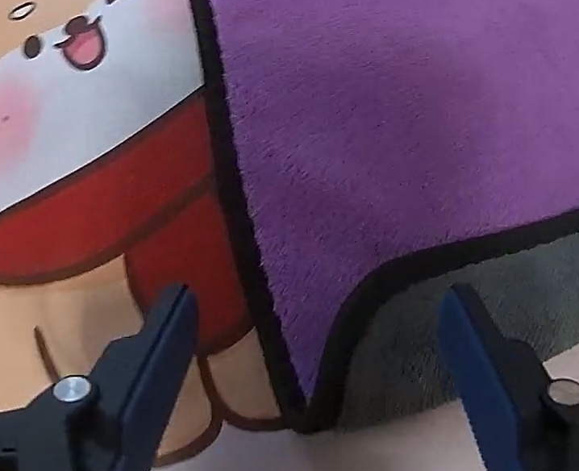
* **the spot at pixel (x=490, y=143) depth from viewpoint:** 17 centimeters
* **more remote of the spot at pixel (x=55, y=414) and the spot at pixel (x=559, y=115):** the spot at pixel (x=559, y=115)
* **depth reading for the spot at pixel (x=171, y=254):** 15 centimeters
